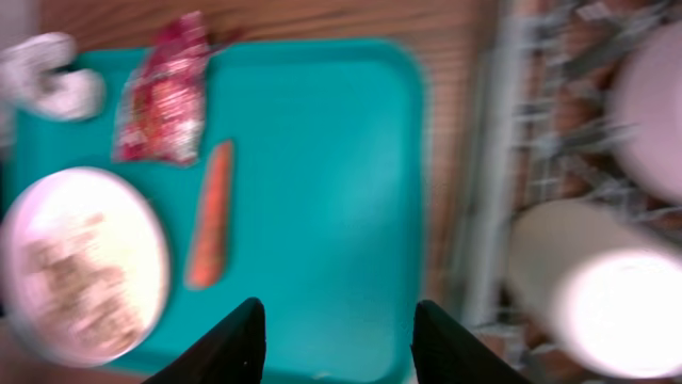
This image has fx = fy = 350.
foreground pick, the cup vs the carrot: The cup
est. length of the carrot: 13.1 centimeters
object width the carrot: 2.5 centimeters
true distance the cup near (607, 288) to the carrot near (210, 214): 27.3 centimeters
